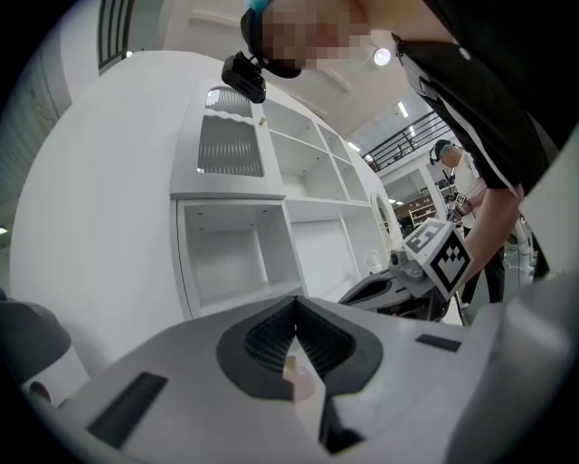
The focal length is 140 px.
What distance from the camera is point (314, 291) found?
2.294ft

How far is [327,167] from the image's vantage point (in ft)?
2.380

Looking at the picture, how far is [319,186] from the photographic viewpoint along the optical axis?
79.2cm

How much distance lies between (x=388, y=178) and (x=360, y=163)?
2.373 metres

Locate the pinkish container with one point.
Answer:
[298, 372]

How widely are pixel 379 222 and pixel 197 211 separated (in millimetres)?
1719

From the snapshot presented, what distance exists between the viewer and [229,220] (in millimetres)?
418

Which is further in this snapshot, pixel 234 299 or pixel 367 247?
pixel 367 247

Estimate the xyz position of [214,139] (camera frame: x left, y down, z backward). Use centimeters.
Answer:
(22.2, -26.9, -32.4)

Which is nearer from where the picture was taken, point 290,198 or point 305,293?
point 305,293

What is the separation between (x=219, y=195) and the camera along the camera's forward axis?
0.297 meters

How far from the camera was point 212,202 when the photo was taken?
29.2 cm

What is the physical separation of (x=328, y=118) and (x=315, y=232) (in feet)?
17.546

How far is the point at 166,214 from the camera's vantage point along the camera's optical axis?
15.66 inches

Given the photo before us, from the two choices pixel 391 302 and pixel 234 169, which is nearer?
pixel 391 302

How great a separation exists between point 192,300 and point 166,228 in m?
0.335

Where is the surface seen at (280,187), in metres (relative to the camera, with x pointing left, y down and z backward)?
(0.034, -0.134, -0.401)

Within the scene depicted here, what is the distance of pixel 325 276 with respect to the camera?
77.4 centimetres
